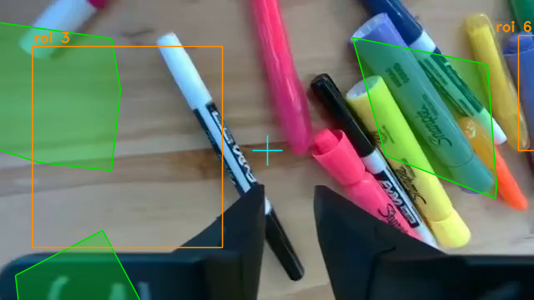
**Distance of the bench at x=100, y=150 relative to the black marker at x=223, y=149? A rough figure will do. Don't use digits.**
five centimetres

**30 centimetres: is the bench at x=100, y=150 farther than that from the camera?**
no

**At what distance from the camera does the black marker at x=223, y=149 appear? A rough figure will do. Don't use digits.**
twelve centimetres

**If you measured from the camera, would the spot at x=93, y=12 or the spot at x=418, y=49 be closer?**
the spot at x=93, y=12

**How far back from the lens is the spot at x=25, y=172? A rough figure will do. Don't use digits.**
eleven centimetres

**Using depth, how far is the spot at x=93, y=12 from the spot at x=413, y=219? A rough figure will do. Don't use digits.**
eighteen centimetres

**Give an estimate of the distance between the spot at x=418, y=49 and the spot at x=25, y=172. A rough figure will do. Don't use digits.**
eighteen centimetres

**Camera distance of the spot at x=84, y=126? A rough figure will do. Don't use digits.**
eleven centimetres

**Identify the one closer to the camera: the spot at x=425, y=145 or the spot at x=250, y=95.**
the spot at x=250, y=95

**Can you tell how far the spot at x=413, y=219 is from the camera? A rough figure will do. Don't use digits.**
fifteen centimetres

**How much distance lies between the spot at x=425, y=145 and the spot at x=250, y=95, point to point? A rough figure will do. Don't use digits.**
ten centimetres

